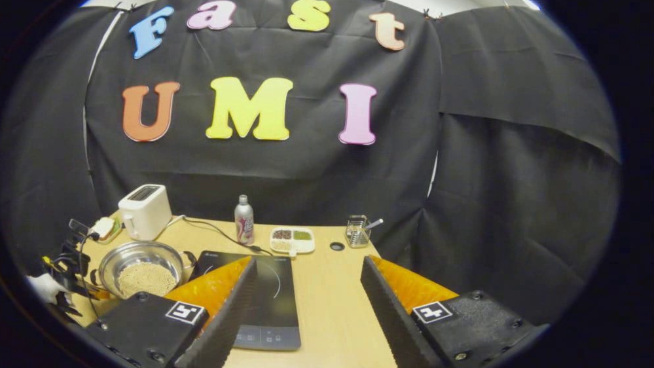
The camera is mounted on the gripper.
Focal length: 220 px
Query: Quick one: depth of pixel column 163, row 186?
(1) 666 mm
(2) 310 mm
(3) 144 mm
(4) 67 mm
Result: 1
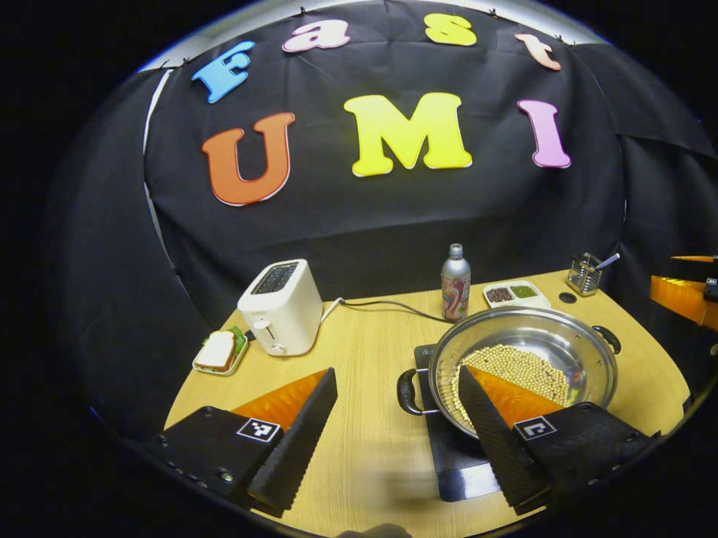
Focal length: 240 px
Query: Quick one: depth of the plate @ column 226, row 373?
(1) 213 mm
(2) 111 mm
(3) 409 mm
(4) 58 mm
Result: 3
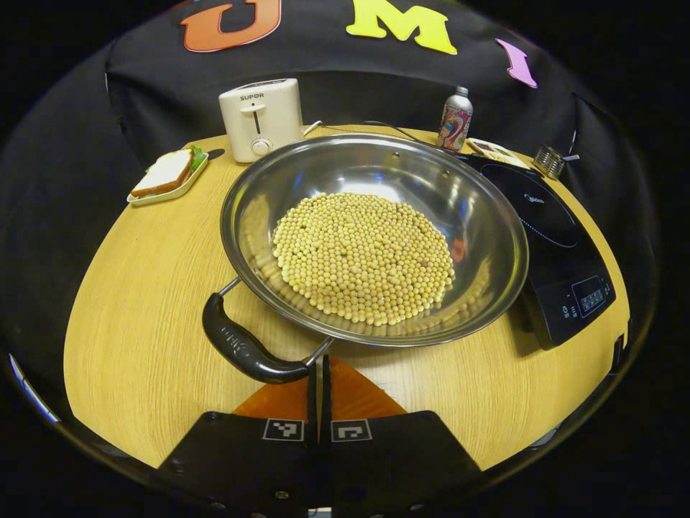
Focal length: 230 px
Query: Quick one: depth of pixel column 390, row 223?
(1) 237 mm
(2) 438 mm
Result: 1
